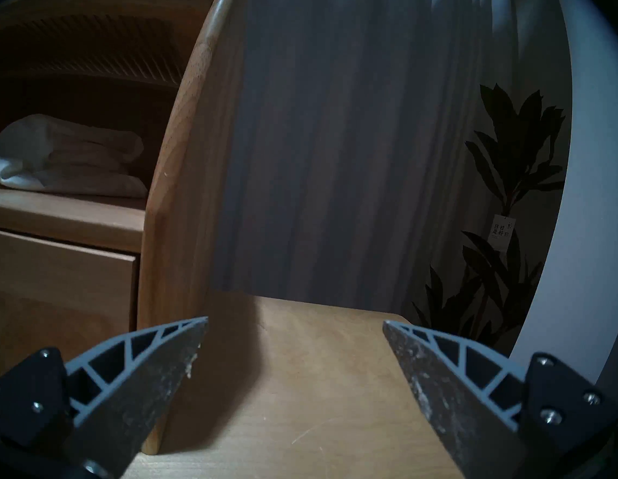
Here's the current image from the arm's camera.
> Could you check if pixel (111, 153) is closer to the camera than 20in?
Yes.
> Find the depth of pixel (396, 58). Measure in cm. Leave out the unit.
100.9
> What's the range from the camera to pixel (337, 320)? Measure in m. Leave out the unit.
0.488
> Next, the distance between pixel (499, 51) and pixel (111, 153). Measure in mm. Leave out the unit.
1650
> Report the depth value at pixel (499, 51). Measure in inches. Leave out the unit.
42.9
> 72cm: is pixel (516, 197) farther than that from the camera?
Yes.
